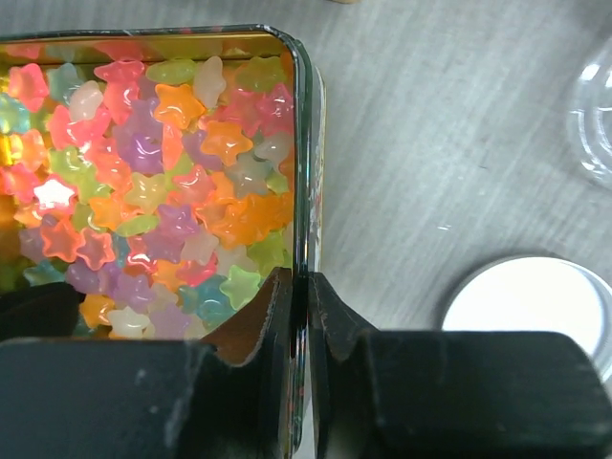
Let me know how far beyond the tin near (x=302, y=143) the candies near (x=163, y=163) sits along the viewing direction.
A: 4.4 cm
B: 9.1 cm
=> A: 4.4 cm
